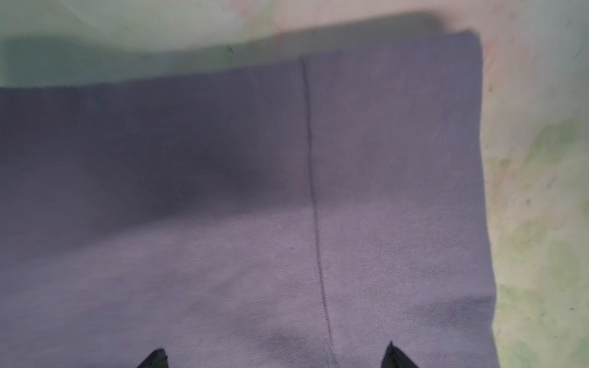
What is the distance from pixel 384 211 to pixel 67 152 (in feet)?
0.667

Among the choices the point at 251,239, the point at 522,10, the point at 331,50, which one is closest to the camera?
the point at 251,239

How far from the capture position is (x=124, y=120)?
0.533 ft

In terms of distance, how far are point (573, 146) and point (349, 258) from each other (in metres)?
0.199

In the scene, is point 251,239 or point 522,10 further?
point 522,10

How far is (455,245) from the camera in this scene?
7.69 inches

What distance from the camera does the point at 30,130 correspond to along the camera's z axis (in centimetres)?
15.3

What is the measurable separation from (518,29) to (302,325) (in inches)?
9.66

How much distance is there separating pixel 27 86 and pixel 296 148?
0.587 ft

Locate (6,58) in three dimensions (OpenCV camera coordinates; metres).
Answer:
(-0.185, -0.076, 0.159)

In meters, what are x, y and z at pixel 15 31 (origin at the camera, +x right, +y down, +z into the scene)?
(-0.178, -0.091, 0.160)

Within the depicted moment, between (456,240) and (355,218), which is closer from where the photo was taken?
(355,218)

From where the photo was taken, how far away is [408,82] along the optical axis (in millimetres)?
183

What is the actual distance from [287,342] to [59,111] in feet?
0.646

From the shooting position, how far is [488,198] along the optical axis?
20.9 cm

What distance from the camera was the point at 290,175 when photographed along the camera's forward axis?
0.164 meters

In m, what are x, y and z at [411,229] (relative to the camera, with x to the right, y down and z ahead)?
(0.078, 0.030, 0.182)

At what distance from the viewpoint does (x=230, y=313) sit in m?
0.155

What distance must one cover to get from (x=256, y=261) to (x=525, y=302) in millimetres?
224

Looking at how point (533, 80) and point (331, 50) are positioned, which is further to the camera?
point (533, 80)

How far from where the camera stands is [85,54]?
0.166 m

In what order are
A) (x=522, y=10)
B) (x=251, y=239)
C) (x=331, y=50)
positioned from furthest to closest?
(x=522, y=10) → (x=331, y=50) → (x=251, y=239)

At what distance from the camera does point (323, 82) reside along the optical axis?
7.00 inches
